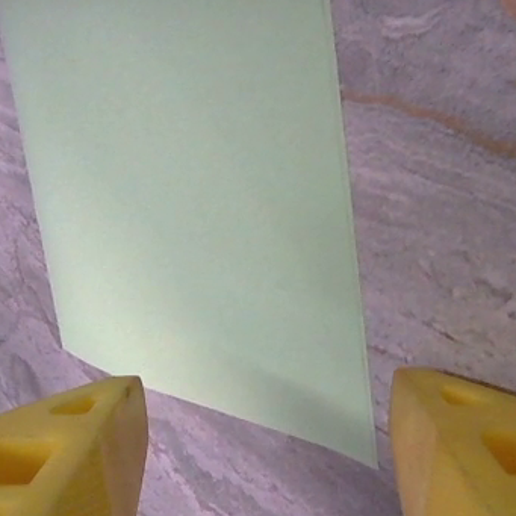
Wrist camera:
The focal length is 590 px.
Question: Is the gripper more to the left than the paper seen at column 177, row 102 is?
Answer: no

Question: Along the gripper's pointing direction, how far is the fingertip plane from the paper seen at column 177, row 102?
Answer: 0.042 meters

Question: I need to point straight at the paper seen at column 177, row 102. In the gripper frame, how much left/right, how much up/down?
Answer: left 0.018 meters, then up 0.036 meters

